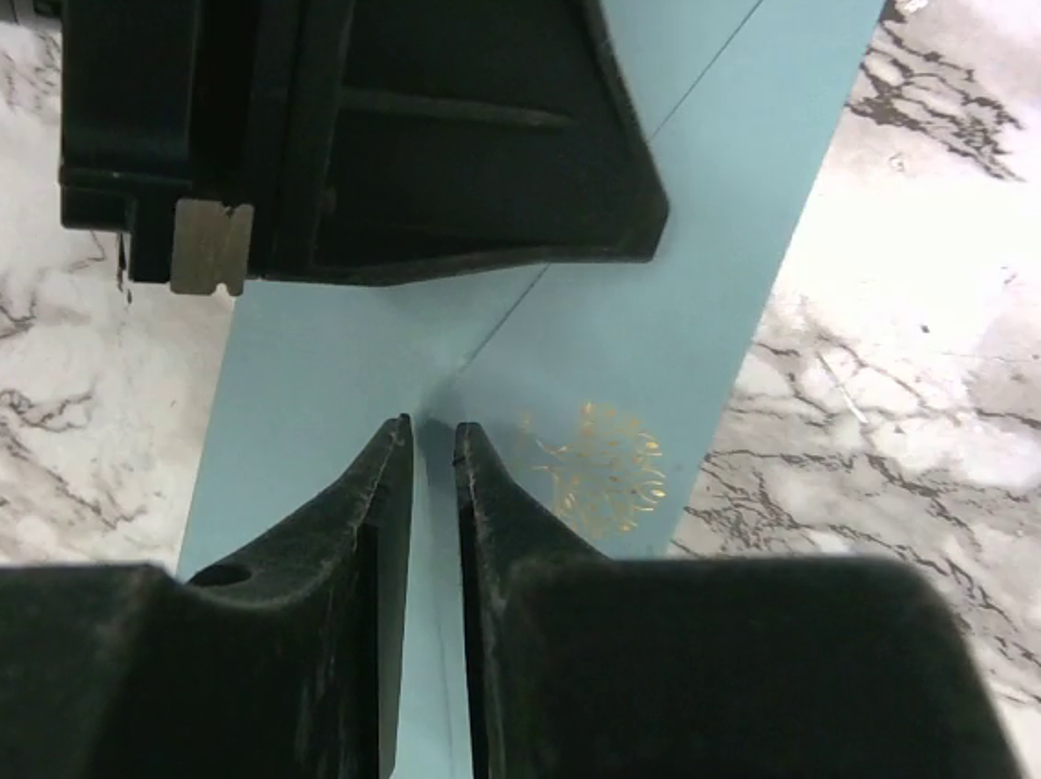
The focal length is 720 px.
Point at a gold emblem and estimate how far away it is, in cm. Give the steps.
Pixel: (608, 478)
Opposite edges: (584, 405), (611, 534)
Span in the image = √((611 − 584)² + (534 − 405)²) = 132 px
Real span ≈ 3.0 cm
Distance from the camera = focal length × real span ÷ span in the image = 720 × 3.0 ÷ 132 = 16.4 cm
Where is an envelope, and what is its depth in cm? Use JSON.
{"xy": [595, 372], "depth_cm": 15.5}
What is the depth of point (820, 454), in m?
0.15
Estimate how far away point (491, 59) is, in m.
0.10
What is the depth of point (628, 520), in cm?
16.0
